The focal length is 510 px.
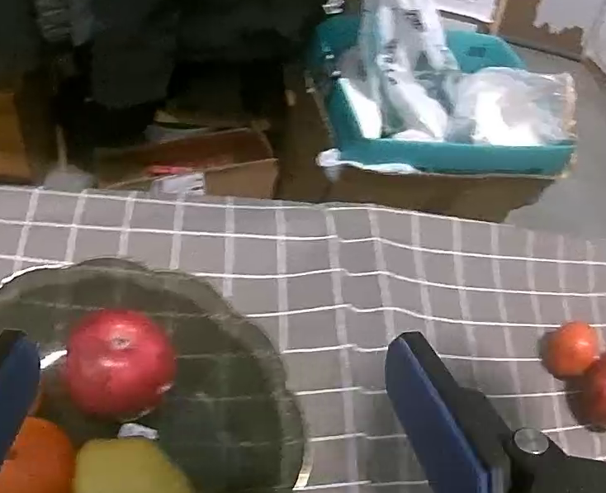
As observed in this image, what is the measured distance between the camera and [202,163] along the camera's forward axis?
78.3 centimetres

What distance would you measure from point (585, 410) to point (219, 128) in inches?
28.51

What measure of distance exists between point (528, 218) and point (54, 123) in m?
1.023

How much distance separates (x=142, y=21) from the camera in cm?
48.8

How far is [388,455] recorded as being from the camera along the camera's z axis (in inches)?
11.99

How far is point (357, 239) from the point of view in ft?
1.345

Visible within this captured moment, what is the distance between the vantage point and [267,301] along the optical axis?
374 mm

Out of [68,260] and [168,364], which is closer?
[168,364]

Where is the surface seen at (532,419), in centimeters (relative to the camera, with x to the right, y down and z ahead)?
(19.0, 14.0, 36.5)

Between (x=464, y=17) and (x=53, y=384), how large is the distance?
0.818 meters

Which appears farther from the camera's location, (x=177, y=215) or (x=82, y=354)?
(x=177, y=215)

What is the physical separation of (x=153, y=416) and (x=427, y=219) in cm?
27.8

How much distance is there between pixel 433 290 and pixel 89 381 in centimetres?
27.2

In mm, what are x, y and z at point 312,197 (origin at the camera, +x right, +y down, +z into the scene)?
(13, -65, 681)

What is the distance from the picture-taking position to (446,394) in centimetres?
9.3

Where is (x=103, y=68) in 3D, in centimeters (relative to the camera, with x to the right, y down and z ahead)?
(-22.3, -20.2, 51.7)

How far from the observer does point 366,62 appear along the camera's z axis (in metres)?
0.608

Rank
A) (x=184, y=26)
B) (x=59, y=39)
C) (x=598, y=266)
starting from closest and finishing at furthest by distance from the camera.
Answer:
(x=598, y=266)
(x=59, y=39)
(x=184, y=26)

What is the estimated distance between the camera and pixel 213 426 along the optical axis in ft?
1.025

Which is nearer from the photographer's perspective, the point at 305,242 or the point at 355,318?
the point at 355,318

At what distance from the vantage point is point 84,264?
1.044ft

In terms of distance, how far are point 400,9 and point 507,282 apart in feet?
1.070

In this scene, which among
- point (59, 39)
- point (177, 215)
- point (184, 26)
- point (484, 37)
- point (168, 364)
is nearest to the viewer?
point (168, 364)
